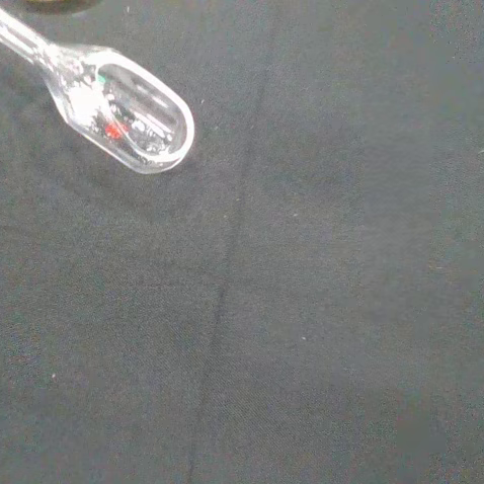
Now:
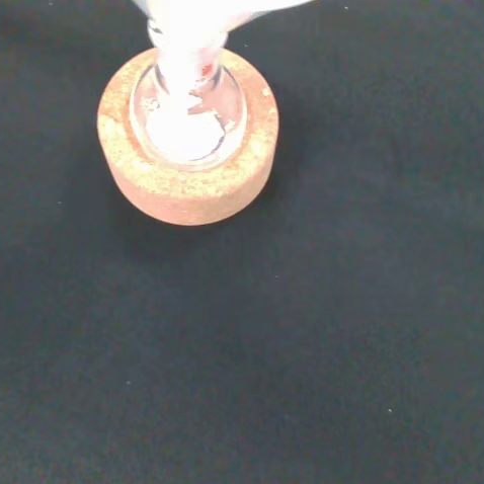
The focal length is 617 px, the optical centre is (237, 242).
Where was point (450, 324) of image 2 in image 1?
out of view
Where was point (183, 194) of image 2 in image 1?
out of view
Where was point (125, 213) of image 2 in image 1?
out of view
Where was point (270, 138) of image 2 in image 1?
out of view
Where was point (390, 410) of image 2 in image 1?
out of view
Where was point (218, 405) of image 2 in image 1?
out of view
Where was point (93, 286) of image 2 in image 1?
out of view
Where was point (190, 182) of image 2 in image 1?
out of view
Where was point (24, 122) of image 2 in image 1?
out of view
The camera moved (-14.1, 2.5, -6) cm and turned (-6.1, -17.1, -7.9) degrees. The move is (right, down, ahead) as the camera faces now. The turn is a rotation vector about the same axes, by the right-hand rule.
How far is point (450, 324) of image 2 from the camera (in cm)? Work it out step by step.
Match in image 1: out of view, so can't triangulate
Depth ≈ 27.6 cm
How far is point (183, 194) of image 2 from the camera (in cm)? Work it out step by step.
Match in image 1: out of view, so can't triangulate
Depth ≈ 26.2 cm
